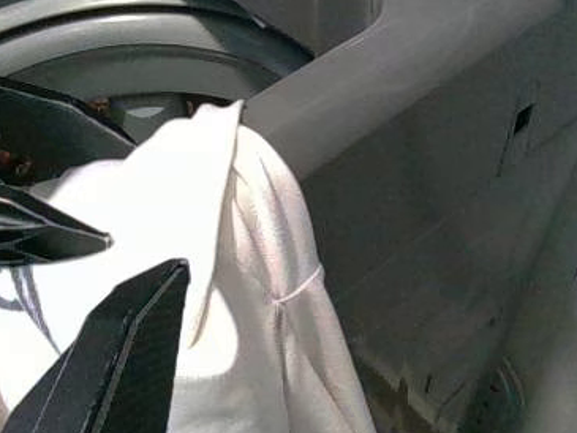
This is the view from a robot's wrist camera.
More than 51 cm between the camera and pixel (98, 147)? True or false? False.
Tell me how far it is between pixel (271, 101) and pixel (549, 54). ~14.8 cm.
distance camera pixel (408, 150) ~26.0 cm.
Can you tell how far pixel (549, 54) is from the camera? ~29.1 cm.
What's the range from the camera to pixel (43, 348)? ~18.2 cm.
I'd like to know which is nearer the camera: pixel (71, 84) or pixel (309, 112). Pixel (309, 112).
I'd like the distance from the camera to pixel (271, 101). ~22.6 cm.
